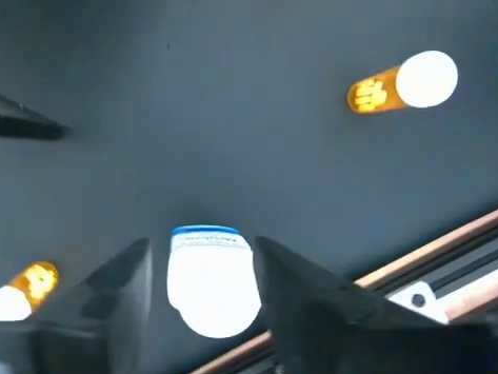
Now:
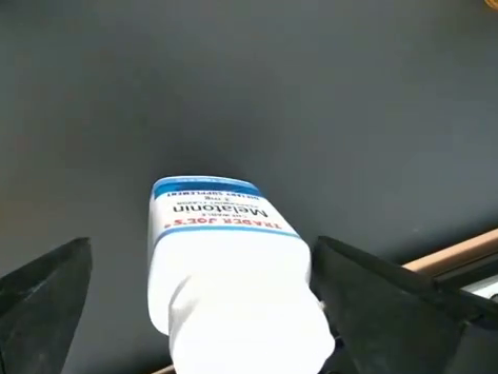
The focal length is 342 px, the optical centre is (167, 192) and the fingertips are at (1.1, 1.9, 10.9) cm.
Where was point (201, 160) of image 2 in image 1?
[201, 214]
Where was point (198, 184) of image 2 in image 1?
[200, 229]
